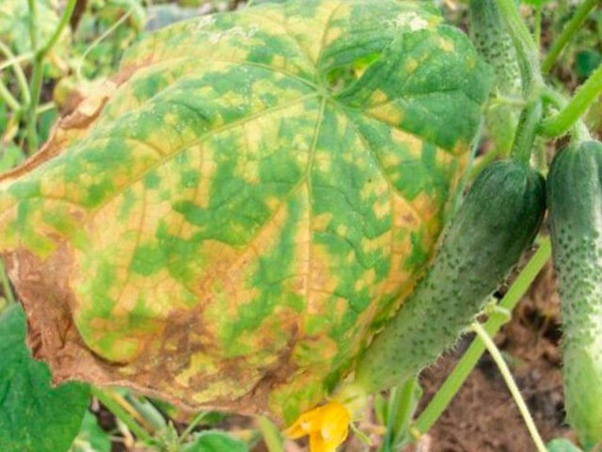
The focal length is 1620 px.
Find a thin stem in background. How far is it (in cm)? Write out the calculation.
Position in the image: (478, 345)
Edges: (418, 435), (549, 241)
Apparent size = sqrt((549 - 418)^2 + (435 - 241)^2) = 234 px
Real size: about 10.9 cm
Distance from the camera = focal length * real size / apparent size = 1620 * 10.9 / 234 = 75.5 cm
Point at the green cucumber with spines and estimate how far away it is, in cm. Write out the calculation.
Position in the image: (460, 274)
Edges: (373, 391), (533, 170)
Apparent size = sqrt((533 - 373)^2 + (391 - 170)^2) = 273 px
Real size: about 10.0 cm
Distance from the camera = focal length * real size / apparent size = 1620 * 10.0 / 273 = 59.3 cm
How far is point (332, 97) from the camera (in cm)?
58.7
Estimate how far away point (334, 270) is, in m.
0.576
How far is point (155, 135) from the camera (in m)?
0.574
